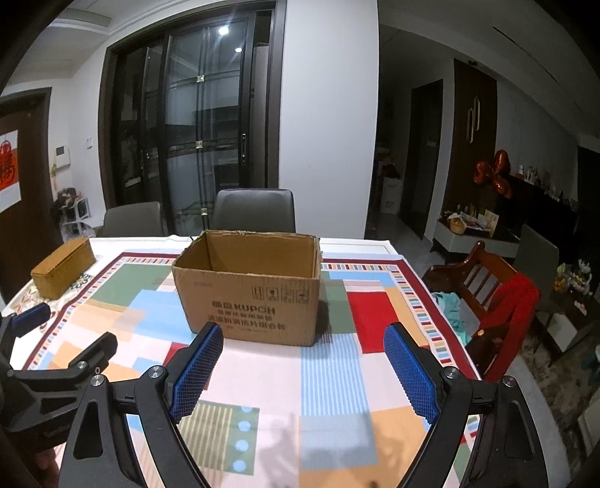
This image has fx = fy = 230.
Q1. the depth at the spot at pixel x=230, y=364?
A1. about 34.7 centimetres

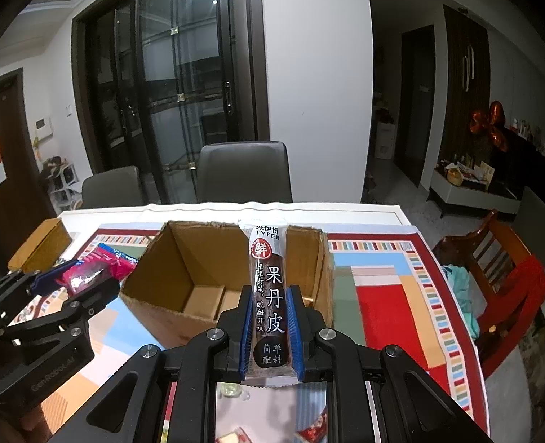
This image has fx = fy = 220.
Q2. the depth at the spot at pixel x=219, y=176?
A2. about 88.4 centimetres

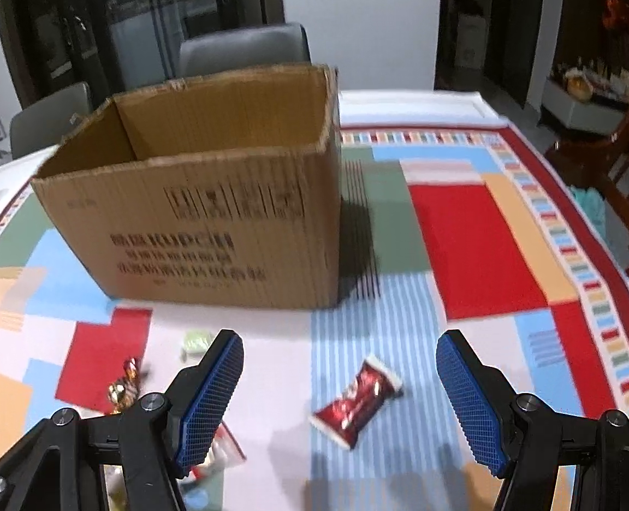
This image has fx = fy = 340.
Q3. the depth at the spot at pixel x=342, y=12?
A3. about 102.1 centimetres

